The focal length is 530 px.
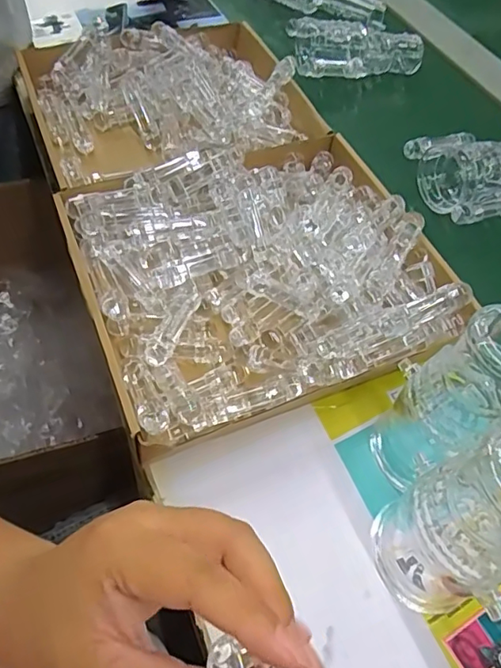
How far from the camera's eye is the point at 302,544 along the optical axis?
15.74 inches

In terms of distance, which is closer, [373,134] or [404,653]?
[404,653]

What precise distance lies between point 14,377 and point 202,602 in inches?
25.74

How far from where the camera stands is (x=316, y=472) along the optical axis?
43.1 cm

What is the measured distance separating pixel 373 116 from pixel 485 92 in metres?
0.16

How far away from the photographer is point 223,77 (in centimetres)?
66.5

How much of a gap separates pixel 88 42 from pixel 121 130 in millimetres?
114

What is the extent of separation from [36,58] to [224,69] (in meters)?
0.24

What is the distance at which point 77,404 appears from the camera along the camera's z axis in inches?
31.81

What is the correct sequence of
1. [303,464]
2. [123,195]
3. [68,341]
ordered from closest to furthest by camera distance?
[303,464] → [123,195] → [68,341]

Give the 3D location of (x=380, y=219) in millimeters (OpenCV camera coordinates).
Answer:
(123, -108, 499)

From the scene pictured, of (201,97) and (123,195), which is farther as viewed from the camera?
(201,97)

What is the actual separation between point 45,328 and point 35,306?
0.150ft

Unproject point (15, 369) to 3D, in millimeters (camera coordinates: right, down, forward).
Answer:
(-335, 50, 756)

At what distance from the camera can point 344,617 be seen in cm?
37.5

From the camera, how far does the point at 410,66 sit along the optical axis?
788mm

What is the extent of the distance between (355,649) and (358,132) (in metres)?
0.70

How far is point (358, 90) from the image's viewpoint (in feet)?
2.60

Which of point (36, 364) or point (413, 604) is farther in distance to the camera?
point (36, 364)

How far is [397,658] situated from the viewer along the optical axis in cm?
36.3

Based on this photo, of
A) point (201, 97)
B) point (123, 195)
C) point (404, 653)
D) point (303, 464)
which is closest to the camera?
point (404, 653)

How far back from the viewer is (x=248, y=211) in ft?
1.67

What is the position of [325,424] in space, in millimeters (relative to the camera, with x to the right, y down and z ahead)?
(64, 77, 453)
